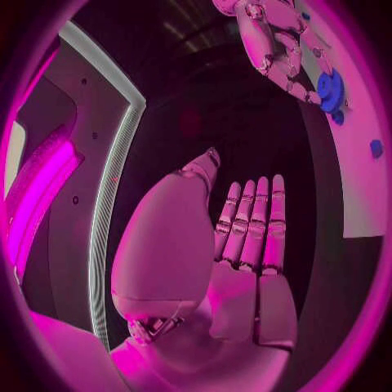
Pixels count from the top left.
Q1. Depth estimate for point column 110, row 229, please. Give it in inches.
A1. Approximately 44.2 inches

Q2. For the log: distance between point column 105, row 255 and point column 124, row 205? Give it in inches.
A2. Approximately 26.7 inches

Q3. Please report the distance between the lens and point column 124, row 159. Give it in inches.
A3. Approximately 49.1 inches

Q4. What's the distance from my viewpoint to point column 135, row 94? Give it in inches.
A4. Approximately 47.8 inches

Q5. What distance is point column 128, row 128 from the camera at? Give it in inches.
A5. Approximately 48.8 inches

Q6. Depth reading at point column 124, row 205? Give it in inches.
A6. Approximately 41.1 inches

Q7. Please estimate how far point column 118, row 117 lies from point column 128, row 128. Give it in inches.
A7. Approximately 7.6 inches

